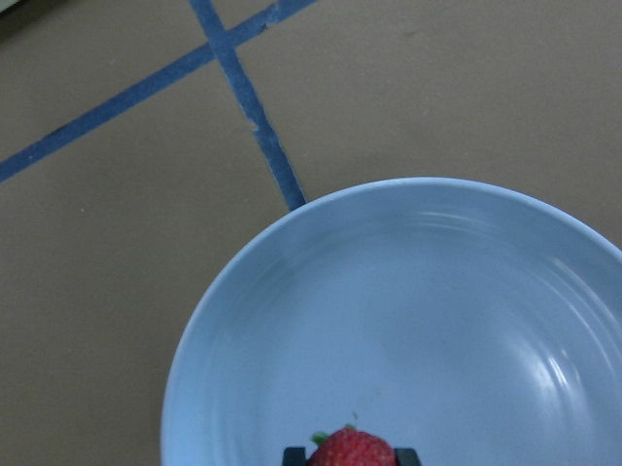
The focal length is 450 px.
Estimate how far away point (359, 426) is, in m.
0.188
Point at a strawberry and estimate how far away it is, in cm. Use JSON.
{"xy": [351, 447], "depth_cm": 13.6}
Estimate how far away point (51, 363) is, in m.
0.219
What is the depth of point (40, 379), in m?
0.219
